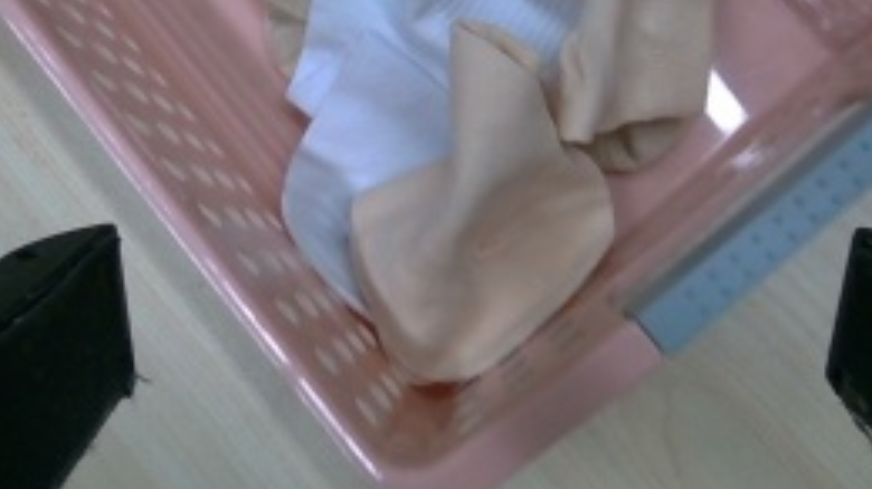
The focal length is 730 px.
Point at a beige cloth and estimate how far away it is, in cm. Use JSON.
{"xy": [481, 236], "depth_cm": 20.3}
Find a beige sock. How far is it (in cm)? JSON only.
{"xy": [635, 58], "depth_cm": 20.7}
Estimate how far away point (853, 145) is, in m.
0.150
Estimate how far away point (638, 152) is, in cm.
22.4
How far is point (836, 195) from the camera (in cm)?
15.0
